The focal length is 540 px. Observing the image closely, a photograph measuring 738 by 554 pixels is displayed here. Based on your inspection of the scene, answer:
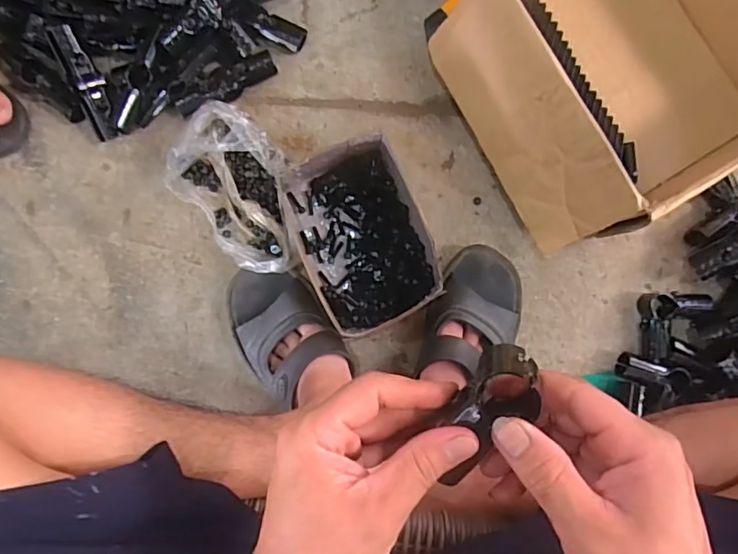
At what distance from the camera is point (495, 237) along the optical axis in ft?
2.273

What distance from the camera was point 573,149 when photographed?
0.593 m

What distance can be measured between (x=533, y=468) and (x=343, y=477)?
0.095 metres

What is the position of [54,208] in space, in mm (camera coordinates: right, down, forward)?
(-390, -85, 666)

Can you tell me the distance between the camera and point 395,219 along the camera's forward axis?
661 millimetres

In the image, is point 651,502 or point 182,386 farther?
point 182,386

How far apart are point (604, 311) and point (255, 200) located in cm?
46.4

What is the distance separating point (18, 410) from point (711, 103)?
837 mm

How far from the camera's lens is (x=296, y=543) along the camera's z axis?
0.259 meters

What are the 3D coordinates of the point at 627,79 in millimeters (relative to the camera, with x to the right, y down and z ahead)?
(342, -261, 711)

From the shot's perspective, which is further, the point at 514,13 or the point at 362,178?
the point at 362,178

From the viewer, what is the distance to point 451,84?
0.669m

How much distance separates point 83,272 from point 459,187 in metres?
0.481

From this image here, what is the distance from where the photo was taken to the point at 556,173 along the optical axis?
0.617m

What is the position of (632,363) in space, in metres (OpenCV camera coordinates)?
(0.323, 0.106, 0.660)

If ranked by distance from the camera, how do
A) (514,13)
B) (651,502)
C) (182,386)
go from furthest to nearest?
(182,386)
(514,13)
(651,502)

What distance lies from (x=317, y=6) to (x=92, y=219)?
39.9cm

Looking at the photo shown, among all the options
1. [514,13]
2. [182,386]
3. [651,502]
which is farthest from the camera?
[182,386]

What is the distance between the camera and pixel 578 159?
593 mm

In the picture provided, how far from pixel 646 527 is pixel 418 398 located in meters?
0.121

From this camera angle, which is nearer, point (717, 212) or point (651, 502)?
point (651, 502)

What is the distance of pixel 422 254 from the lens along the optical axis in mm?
658

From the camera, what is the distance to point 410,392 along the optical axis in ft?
0.954
